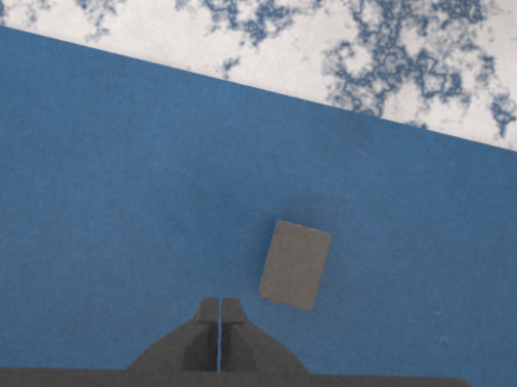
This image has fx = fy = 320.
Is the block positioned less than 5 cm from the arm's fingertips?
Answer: no
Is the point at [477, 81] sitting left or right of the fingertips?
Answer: right
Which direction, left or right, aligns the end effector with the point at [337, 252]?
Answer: right
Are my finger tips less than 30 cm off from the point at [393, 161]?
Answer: yes
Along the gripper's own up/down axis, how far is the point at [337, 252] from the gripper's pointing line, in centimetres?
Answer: 1.4 cm up
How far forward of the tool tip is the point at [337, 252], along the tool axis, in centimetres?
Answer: roughly 8.1 cm
